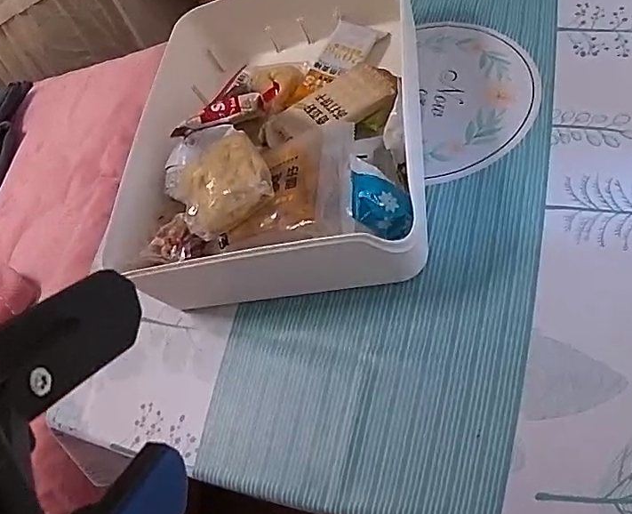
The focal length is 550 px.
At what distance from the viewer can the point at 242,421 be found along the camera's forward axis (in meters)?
0.401

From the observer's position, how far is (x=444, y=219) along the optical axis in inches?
16.24

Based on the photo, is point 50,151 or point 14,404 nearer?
point 14,404

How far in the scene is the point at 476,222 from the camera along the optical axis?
40.0cm

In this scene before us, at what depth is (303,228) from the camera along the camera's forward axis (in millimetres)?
361

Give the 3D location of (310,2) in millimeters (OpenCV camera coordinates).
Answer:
(-14, -265, 525)

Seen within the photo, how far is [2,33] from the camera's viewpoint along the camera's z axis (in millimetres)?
1622

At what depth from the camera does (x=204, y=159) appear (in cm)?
40.7

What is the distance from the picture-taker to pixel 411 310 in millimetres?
389

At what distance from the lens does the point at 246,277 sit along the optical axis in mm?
391

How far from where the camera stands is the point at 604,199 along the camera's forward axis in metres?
0.368

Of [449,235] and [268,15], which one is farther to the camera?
[268,15]

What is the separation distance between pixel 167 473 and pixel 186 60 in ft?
1.704

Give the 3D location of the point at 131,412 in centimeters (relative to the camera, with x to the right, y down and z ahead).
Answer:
(-16.6, 13.1, 44.6)

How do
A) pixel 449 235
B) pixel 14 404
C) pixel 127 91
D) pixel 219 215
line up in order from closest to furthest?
pixel 14 404 < pixel 219 215 < pixel 449 235 < pixel 127 91

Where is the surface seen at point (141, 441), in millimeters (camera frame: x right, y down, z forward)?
(-153, 152, 428)

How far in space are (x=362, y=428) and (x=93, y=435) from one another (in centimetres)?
25.8

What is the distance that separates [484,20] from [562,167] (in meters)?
0.205

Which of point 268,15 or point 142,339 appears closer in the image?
point 142,339

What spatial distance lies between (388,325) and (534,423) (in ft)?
0.414

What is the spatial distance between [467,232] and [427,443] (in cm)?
16.0

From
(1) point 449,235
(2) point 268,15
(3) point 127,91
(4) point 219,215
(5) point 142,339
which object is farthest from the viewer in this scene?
(3) point 127,91

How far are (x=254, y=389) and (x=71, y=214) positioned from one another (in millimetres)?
573
